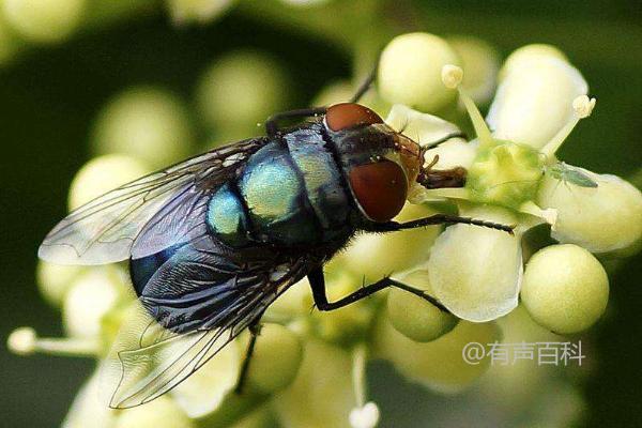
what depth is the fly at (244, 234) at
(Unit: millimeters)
61mm
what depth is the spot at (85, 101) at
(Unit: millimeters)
79mm
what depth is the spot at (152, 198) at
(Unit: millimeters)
65mm
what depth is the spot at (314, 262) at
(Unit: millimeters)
62mm
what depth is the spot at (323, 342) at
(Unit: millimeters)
64mm
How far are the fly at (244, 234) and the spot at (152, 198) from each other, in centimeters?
0.5cm
